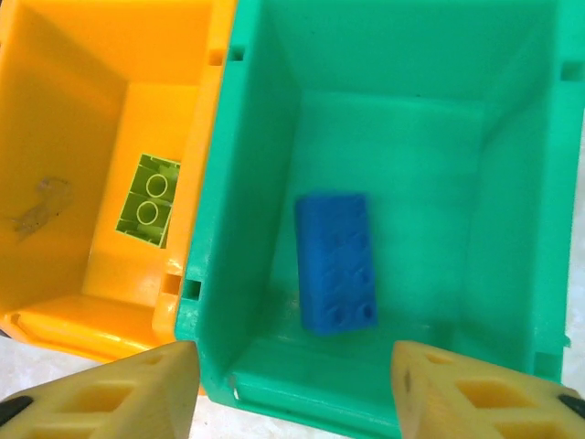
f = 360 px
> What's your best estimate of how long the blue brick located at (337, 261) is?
Around 2.5 inches
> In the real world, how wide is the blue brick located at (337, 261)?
Around 1.4 inches
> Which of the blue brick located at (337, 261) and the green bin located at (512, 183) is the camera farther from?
The blue brick
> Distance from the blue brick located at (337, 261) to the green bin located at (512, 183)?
Around 3.0 inches
